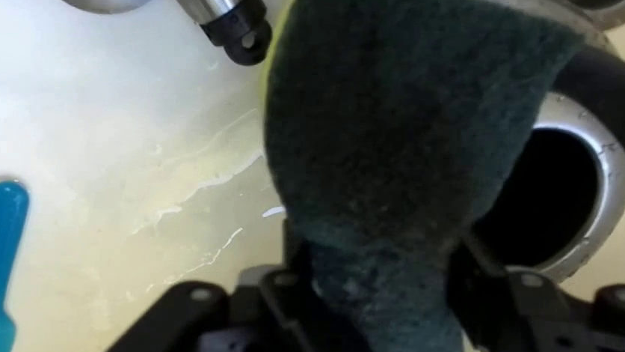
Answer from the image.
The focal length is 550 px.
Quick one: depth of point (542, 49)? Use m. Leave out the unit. 0.116
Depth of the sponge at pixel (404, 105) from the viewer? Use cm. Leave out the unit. 12.2
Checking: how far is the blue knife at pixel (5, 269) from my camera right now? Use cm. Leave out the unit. 33.2
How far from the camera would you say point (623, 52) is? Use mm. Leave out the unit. 386
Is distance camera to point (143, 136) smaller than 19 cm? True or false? False
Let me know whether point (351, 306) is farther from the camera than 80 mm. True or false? True
